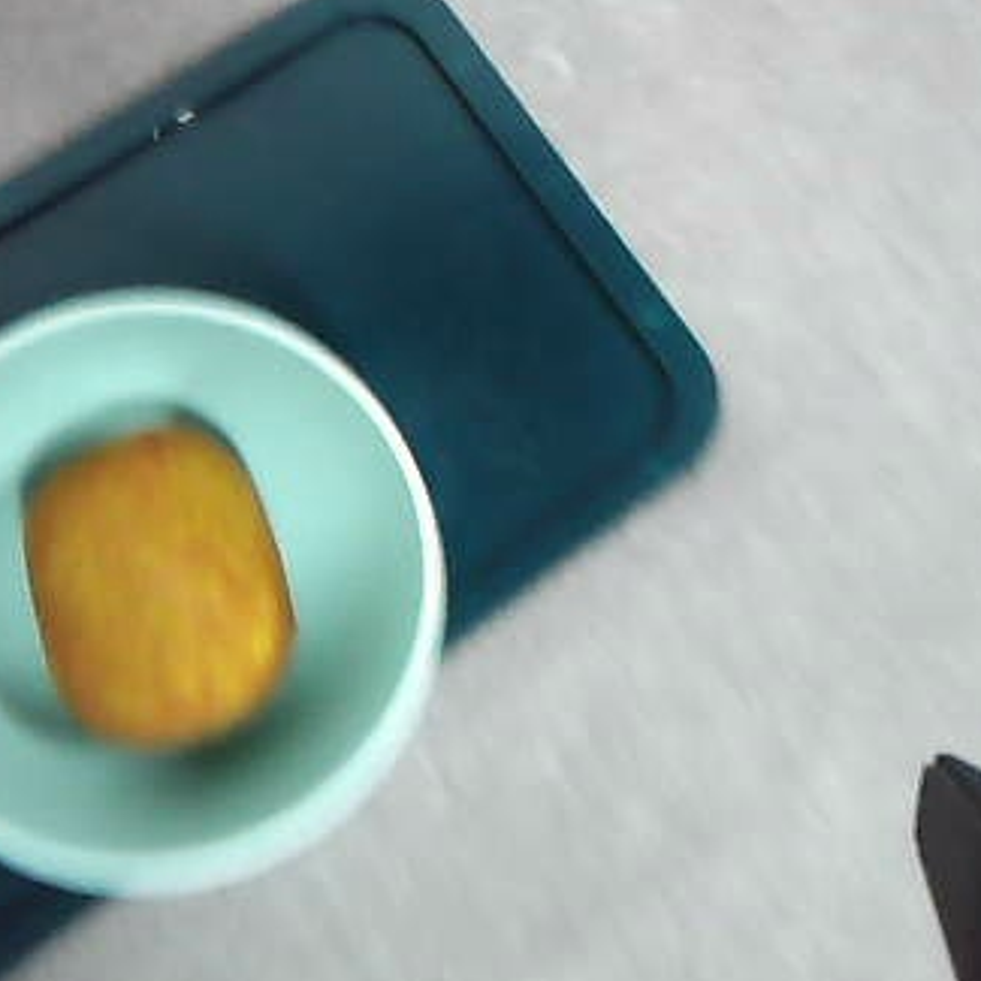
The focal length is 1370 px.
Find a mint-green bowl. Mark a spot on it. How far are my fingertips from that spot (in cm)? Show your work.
Where the fingertips would meet: pixel (429, 802), depth ~ 12.3 cm
Mint-green bowl: pixel (89, 816), depth ~ 29.0 cm
Forward = object depth - fingertip depth = 29.0 - 12.3 = 16.7 cm
Right of the fingertips ~ -7.1 cm
Down from the fingertips ~ 4.3 cm
Straight-line distance = sqrt(forward**2 + right**2 + down**2) = sqrt(16.7**2 + (-7.1)**2 + 4.3**2) = 18.6 cm
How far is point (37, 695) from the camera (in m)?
0.320
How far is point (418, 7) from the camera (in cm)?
37.5
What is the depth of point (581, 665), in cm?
35.2
